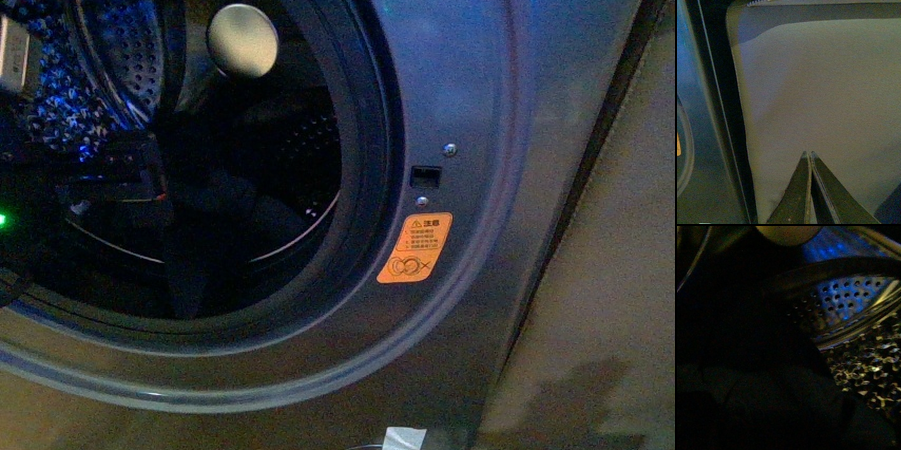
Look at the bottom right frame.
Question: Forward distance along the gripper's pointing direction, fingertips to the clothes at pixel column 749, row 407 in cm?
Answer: The clothes at pixel column 749, row 407: 9.5 cm.

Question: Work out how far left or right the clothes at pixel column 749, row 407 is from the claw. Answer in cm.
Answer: I'd say 2.5 cm to the left.

